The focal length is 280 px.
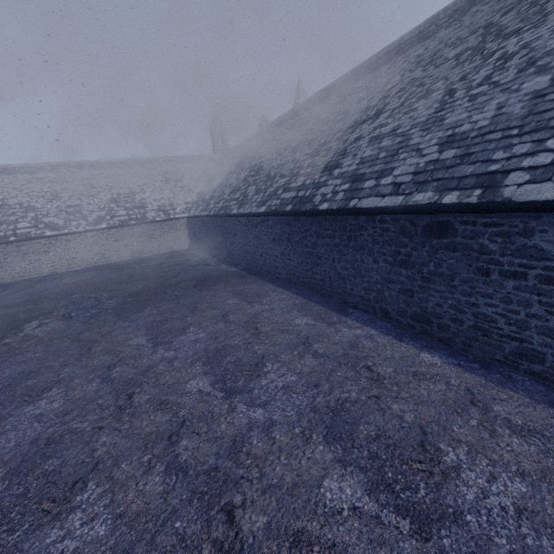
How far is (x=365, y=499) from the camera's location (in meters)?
3.13

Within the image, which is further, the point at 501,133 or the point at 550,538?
the point at 501,133

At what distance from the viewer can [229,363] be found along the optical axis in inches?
242

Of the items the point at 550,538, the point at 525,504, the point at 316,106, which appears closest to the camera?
the point at 550,538

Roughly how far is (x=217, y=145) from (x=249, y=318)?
94.4 feet

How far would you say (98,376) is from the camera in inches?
250

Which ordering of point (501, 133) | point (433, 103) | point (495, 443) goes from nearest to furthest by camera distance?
point (495, 443), point (501, 133), point (433, 103)

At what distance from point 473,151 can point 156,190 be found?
26.5 meters

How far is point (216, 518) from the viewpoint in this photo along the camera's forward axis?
10.3 ft

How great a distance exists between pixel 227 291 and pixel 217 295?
52cm

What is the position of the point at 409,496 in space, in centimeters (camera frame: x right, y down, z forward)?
(149, 246, 310)

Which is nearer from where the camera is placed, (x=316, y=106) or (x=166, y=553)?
(x=166, y=553)

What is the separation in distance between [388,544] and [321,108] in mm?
16735

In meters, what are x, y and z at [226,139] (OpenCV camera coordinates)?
(-5.82, -15.76, 31.81)

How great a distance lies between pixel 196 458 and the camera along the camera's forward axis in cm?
392

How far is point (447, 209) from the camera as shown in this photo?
4.90 metres

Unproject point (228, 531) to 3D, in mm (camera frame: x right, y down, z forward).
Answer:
(-529, 2748, 2996)

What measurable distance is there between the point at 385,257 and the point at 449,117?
3378 mm

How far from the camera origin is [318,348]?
6.30m

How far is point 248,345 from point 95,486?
12.2 feet

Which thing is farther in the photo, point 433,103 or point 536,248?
point 433,103

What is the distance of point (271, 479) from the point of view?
349 centimetres

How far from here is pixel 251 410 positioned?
15.4 ft
